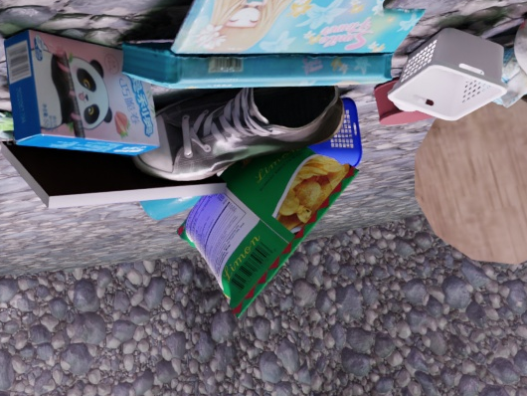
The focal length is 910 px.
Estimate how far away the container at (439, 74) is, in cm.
93.2
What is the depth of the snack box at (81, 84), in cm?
76.9
